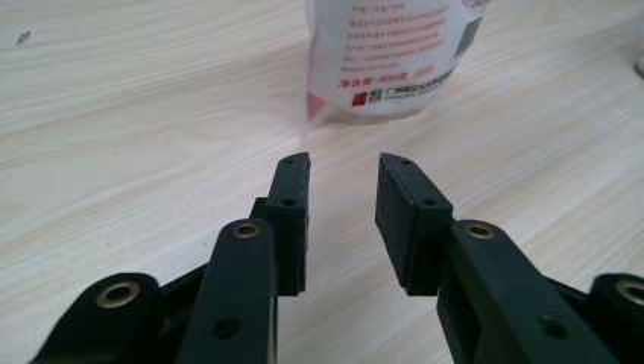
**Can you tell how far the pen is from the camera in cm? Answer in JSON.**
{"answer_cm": null}

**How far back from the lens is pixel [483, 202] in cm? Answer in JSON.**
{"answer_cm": 17.6}

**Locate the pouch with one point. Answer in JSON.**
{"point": [388, 52]}

